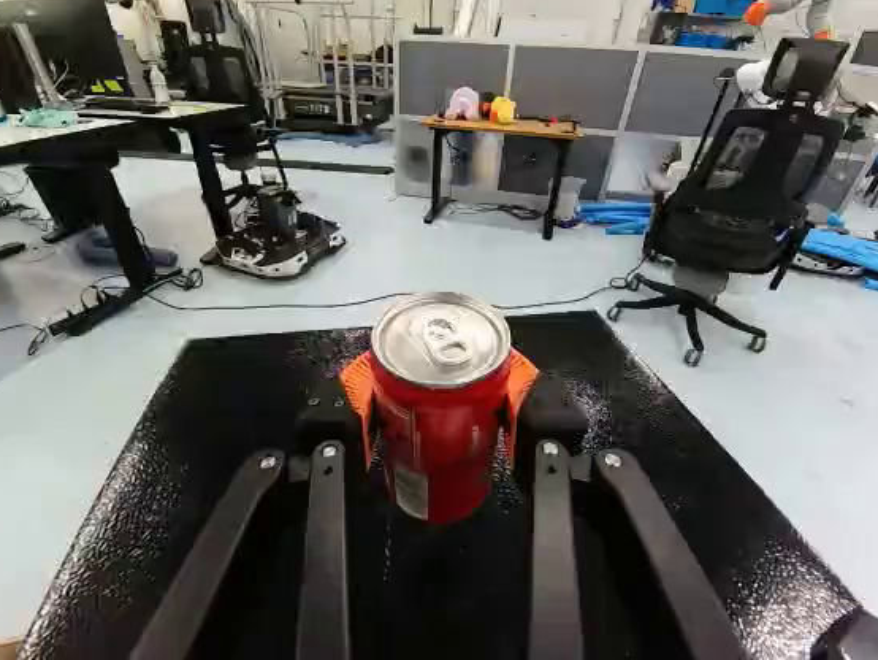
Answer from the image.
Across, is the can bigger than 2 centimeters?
yes
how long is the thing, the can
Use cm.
11.5 centimeters
